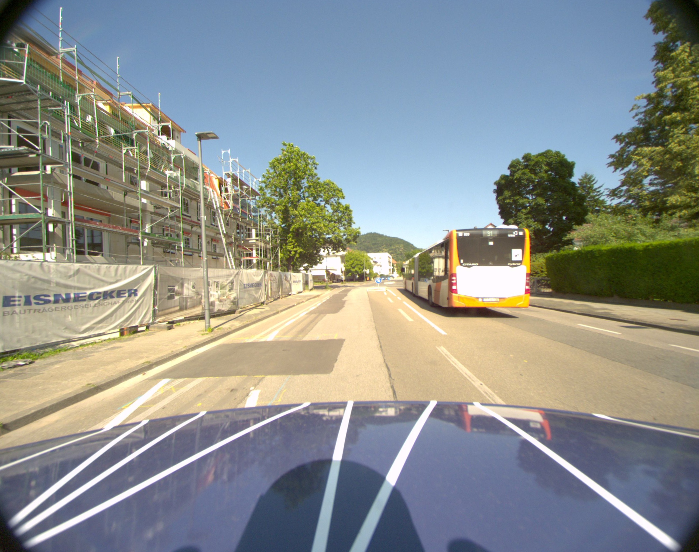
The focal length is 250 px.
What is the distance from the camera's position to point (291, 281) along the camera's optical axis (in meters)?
21.2

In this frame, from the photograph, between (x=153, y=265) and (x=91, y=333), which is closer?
(x=91, y=333)

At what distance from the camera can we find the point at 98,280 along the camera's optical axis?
6.07 m

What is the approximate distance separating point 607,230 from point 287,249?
27183mm

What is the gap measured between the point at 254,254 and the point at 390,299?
797 inches

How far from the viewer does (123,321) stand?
6.70 metres

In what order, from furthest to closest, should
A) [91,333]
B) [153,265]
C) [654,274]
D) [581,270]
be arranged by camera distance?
[153,265] > [581,270] > [654,274] > [91,333]

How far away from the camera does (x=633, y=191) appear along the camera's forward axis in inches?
614

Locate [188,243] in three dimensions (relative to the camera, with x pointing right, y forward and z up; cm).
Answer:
(-1267, 1911, 272)

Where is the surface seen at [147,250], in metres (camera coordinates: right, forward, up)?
(-10.57, 12.77, 1.46)

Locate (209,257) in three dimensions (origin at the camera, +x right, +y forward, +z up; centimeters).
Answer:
(-1216, 2108, 179)

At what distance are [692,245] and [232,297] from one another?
1632 centimetres

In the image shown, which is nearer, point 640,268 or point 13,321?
point 13,321

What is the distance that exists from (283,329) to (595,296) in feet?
46.7

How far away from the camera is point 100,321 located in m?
6.17

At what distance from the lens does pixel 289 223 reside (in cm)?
2971

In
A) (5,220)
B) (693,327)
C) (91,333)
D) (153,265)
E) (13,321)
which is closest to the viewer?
(13,321)

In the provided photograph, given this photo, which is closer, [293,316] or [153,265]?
[293,316]

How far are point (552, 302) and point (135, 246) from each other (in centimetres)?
2195

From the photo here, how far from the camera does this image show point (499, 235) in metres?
7.45

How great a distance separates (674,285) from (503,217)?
1874cm

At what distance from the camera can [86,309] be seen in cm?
586

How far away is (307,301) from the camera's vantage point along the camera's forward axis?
17538 millimetres
